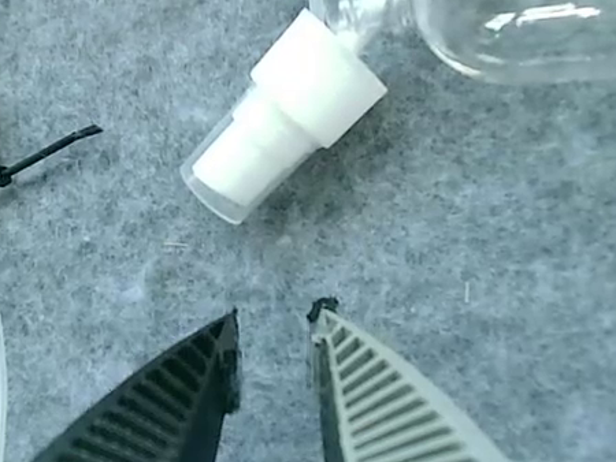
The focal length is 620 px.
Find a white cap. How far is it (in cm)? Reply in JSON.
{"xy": [311, 90], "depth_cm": 11.5}
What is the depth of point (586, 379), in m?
0.117
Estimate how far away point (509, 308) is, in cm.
12.1
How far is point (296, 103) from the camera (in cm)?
11.6
